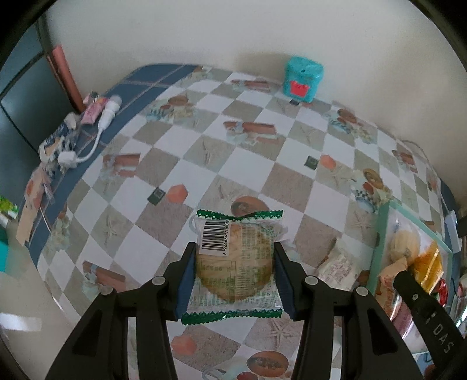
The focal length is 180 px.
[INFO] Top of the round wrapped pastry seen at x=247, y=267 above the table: 11.1cm
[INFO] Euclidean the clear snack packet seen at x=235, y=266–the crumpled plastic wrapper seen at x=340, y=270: 17.0cm
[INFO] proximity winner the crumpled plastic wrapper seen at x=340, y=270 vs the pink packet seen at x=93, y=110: The crumpled plastic wrapper
